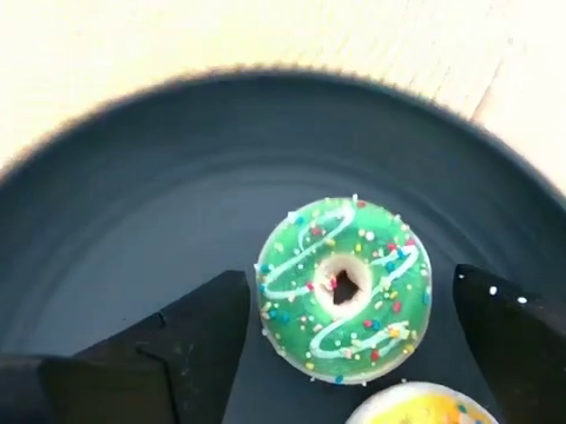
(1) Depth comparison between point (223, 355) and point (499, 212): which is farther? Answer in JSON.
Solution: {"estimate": "point (499, 212)"}
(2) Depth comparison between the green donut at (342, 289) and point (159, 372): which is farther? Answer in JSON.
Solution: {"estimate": "green donut at (342, 289)"}
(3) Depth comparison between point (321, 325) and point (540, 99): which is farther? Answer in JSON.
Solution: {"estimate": "point (540, 99)"}
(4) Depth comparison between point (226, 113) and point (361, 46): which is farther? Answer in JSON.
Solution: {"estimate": "point (361, 46)"}
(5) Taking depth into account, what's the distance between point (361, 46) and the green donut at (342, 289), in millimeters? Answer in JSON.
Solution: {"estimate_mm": 104}
